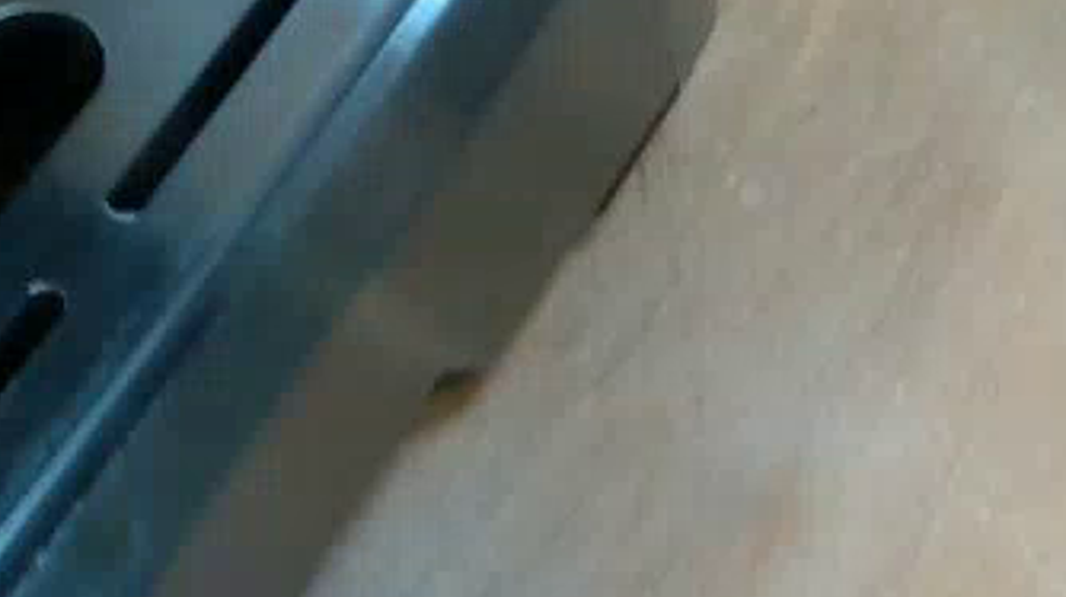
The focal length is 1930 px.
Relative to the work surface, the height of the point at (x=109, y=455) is 5.6 centimetres.
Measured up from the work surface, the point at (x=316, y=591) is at 0.0 centimetres.
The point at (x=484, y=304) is 2.6 centimetres above the work surface.
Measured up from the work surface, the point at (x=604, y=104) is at 2.9 centimetres.
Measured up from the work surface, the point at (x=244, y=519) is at 4.2 centimetres.
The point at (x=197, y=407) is 5.4 centimetres above the work surface.
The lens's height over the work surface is 24.2 centimetres.
